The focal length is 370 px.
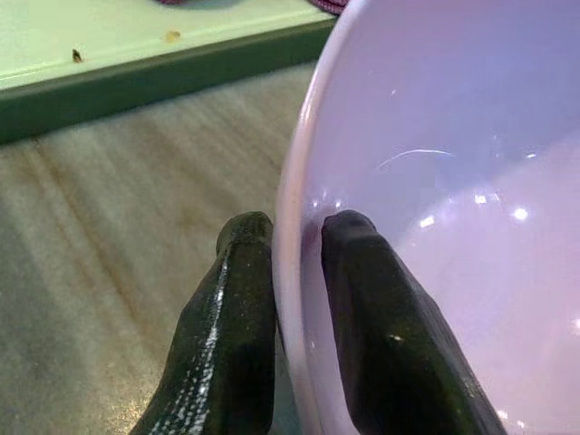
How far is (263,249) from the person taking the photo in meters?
0.072

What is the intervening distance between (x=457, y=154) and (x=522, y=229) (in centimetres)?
3.8

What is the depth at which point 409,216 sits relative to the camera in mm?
127

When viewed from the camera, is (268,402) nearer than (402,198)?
Yes

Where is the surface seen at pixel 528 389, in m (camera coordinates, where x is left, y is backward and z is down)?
(-0.079, -0.121, 0.058)

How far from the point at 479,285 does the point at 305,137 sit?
0.091m

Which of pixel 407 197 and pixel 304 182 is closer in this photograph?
pixel 304 182

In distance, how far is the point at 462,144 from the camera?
0.131 meters

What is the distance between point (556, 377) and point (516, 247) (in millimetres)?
44

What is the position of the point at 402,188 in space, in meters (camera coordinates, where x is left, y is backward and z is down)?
(-0.039, -0.125, -0.008)

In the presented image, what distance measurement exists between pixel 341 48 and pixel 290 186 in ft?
0.097

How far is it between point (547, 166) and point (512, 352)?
6.8 centimetres

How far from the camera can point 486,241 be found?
0.133 meters

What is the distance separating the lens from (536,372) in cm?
12.3

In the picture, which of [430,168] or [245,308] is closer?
[245,308]

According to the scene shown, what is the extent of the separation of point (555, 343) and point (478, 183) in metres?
0.060

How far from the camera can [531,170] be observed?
0.136 metres

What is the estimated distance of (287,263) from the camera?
7.2 centimetres

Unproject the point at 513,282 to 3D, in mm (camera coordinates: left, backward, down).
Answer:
(-80, -130, 25)

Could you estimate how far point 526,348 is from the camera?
4.92 inches

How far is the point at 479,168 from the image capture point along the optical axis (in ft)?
0.440
